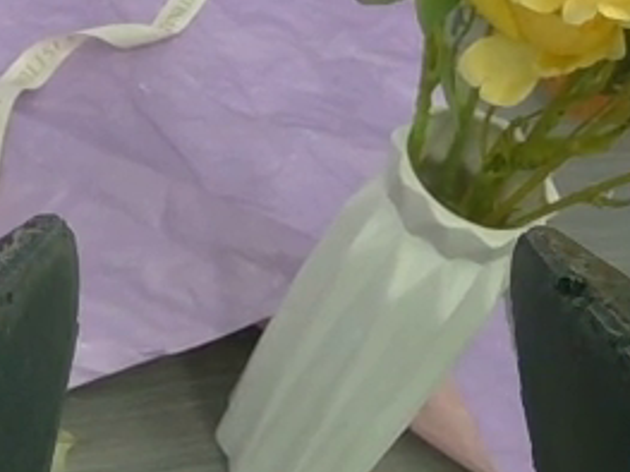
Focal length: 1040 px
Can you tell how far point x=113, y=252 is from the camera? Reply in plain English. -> Around 54.5 centimetres.
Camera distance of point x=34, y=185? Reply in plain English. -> Maybe 55.9 centimetres.
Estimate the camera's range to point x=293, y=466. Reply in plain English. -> Roughly 51.7 centimetres from the viewpoint.
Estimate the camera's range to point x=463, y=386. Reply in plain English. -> I'd say 63.8 centimetres.
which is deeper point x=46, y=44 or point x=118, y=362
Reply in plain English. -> Point x=46, y=44 is more distant.
